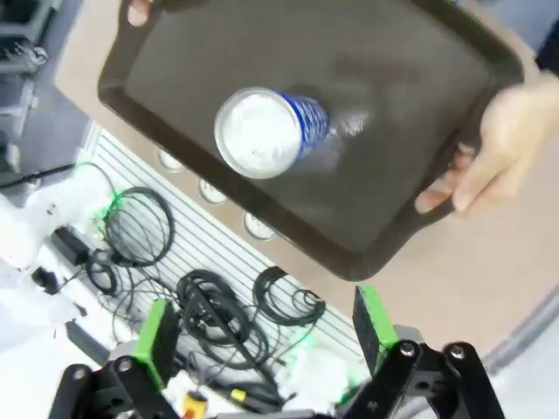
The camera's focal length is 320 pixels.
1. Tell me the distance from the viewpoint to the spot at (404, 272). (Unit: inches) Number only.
20.7
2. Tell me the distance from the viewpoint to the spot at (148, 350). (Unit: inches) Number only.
4.3
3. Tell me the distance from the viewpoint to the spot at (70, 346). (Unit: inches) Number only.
40.6
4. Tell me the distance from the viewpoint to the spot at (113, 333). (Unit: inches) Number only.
36.6
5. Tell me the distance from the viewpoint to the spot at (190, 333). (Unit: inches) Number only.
34.0
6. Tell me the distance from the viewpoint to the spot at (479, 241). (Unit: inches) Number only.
18.6
